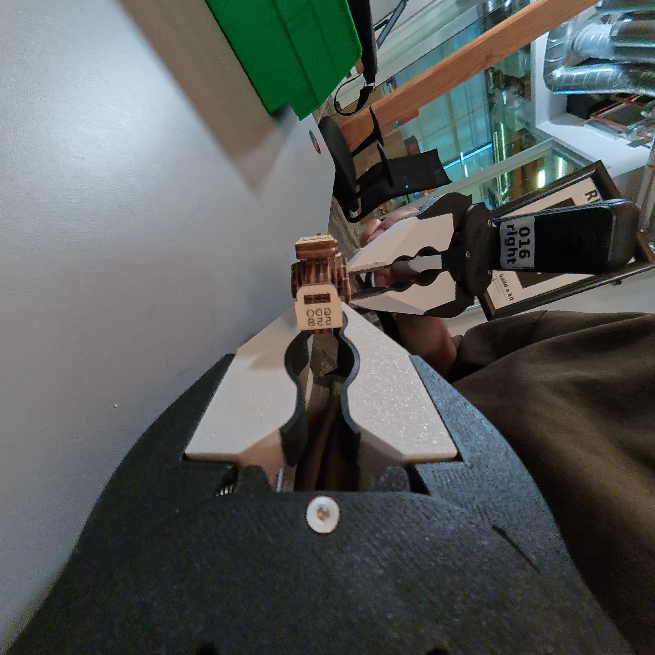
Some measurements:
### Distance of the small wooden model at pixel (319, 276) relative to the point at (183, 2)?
9.9 inches.

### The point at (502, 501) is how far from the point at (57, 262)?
5.4 inches.

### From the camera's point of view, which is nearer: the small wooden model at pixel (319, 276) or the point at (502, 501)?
The point at (502, 501).

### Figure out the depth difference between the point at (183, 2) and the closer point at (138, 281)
3.5 inches.

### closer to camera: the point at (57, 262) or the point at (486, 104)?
The point at (57, 262).

